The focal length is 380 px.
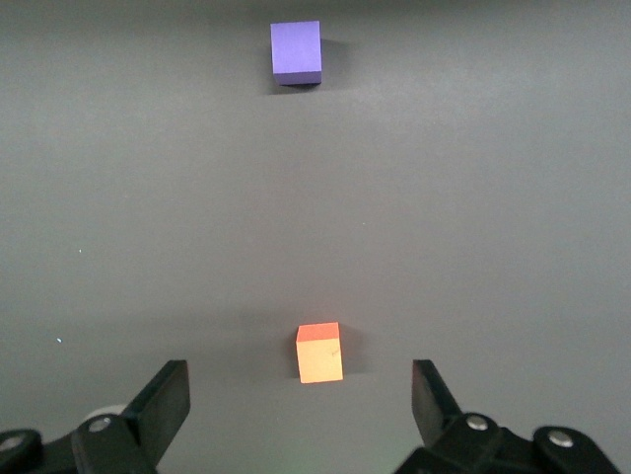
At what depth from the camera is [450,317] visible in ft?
1.913

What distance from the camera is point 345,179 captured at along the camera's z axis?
0.553 m

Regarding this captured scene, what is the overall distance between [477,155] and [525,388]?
0.374m

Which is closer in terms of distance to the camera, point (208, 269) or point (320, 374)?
point (320, 374)

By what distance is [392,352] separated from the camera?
0.594 metres

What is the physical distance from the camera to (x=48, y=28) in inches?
20.78

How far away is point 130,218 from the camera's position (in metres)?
0.568

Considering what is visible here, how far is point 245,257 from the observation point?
0.574 meters

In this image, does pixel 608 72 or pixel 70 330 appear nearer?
pixel 608 72

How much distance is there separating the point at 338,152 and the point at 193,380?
0.423 metres

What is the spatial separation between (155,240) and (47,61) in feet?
0.952

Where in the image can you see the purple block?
(297,51)

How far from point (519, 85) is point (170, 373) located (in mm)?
577

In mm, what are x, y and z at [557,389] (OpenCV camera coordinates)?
(379, 239, 598)

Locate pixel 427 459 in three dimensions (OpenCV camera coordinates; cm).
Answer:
(2.4, 4.9, 8.4)

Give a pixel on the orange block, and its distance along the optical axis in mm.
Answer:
(320, 352), 533 mm

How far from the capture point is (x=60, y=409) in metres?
0.620

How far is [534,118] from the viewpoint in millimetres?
535

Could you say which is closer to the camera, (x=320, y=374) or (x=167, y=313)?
(x=320, y=374)
